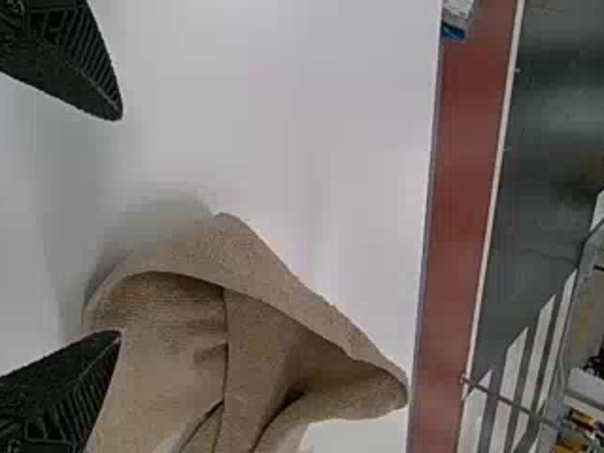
Are the camera and the point at 514,125 more than 4 m apart? Return a boolean. Answer: False
Tell me which of the point at 550,410 and the point at 250,382 sits nearer to the lens. Answer: The point at 250,382
Determine the distance from the towel at 234,319 to the point at 170,106. If it isn't there, say "absent". Answer: 0.16 m
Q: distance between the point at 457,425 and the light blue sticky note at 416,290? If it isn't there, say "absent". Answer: absent
